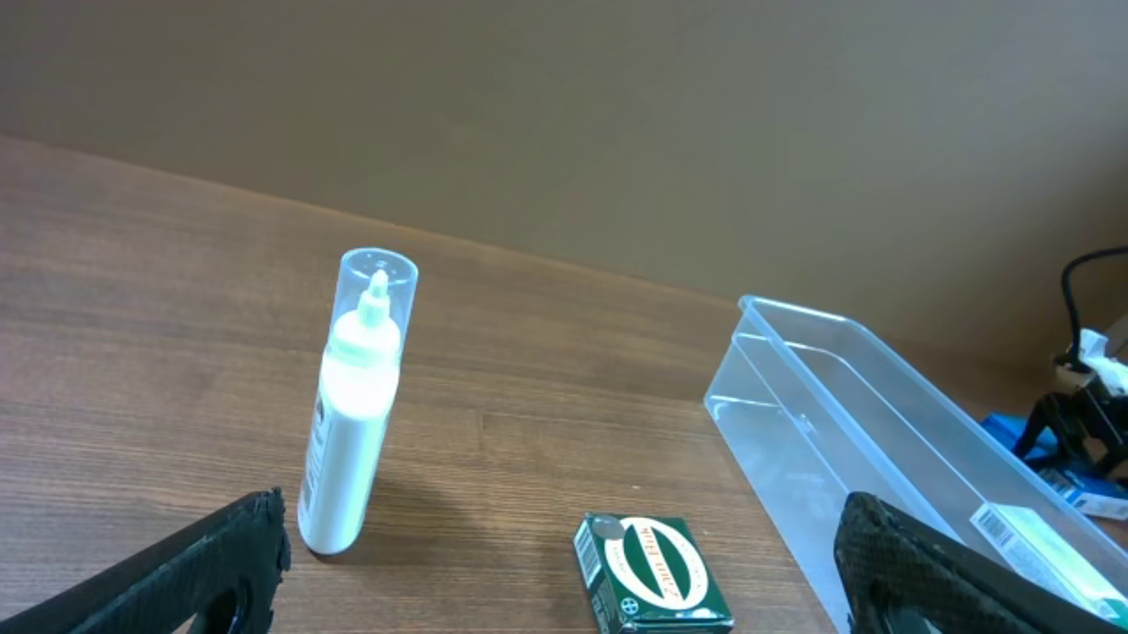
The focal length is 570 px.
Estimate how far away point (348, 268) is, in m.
0.215
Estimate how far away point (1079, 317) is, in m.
0.837
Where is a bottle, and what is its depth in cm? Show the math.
Location: (358, 384)
Endpoints: (317, 395), (390, 408)
Size in pixels = sqrt((390 - 317)**2 + (408 - 395)**2) = 74 px
True size ~ 2.8 cm
Depth = focal length * true size / size in pixels = 570 * 2.8 / 74 = 21.6 cm
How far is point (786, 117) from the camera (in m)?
0.594
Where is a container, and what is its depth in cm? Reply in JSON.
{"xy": [839, 425], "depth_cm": 34.4}
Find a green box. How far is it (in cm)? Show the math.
Location: (644, 571)
Endpoints: (582, 574), (711, 574)
Size in pixels = 711 - 582 = 129 px
True size ~ 6.6 cm
Depth = focal length * true size / size in pixels = 570 * 6.6 / 129 = 29.2 cm
